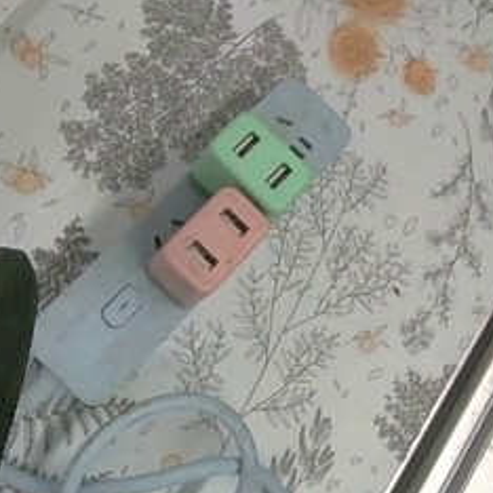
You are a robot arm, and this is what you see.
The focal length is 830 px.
[INFO] approx. length of the pink plug located at (x=209, y=247): 48 mm
[INFO] the pink plug located at (x=209, y=247) breadth: 26 mm
[INFO] the pink plug located at (x=209, y=247) distance from lens: 314 mm
